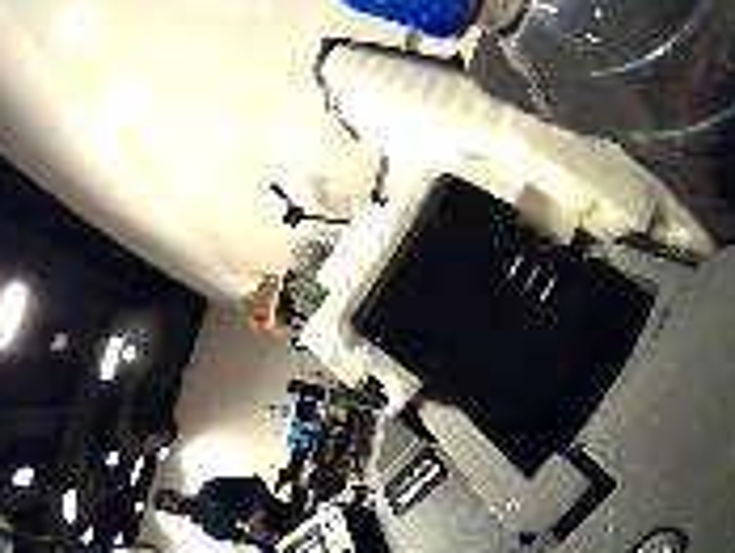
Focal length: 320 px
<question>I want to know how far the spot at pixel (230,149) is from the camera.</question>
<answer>1.19 m.</answer>
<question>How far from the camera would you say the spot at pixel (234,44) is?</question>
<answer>0.69 m.</answer>
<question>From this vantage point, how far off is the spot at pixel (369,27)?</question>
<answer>0.62 m.</answer>
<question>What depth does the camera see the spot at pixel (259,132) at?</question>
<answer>1.07 m.</answer>
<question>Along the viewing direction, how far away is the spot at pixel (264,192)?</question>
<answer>1.50 m.</answer>
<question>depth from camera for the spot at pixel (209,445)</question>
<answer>5.33 m.</answer>
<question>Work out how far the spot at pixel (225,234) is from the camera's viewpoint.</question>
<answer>2.11 m.</answer>
